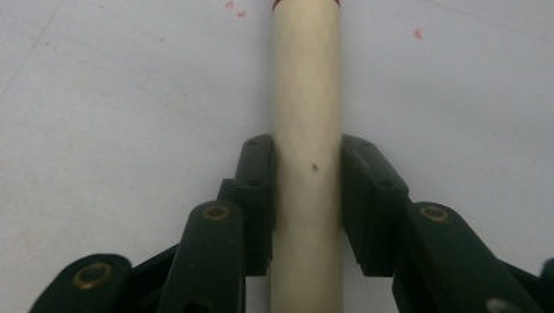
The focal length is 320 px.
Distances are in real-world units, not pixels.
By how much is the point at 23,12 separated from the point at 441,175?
0.550ft

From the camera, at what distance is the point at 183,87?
119 millimetres

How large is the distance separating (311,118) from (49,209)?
90mm

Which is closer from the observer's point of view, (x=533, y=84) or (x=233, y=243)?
(x=233, y=243)

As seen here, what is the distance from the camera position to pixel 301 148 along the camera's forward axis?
0.09m

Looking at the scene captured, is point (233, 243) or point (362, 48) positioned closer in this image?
point (233, 243)

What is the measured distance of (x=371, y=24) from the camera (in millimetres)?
129

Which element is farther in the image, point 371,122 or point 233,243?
point 371,122

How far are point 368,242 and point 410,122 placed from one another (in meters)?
0.06

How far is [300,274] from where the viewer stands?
81mm

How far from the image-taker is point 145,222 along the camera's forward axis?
10.6 centimetres

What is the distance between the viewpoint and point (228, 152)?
0.373ft

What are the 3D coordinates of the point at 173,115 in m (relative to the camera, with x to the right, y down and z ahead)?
(-0.037, -0.015, 0.116)

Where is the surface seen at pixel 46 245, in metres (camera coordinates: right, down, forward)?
(-0.073, 0.028, 0.103)

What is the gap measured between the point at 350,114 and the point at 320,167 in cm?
4.1

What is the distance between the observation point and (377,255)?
0.07m

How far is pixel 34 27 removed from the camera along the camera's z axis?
121 mm

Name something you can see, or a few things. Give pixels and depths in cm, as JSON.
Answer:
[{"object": "brush handle", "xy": [306, 87], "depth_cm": 8.9}]
